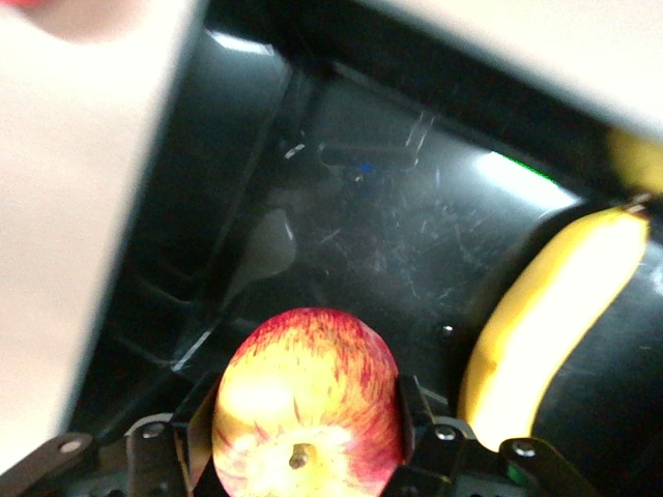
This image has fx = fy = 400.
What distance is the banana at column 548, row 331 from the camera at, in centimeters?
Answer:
19.8 cm
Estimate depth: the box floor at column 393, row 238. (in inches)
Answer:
9.2 in
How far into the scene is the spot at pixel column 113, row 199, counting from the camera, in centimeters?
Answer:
24.9 cm
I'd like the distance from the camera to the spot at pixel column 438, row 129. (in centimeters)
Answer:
21.7 cm
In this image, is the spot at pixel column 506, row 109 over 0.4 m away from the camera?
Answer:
No
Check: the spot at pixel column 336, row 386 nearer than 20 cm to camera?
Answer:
Yes
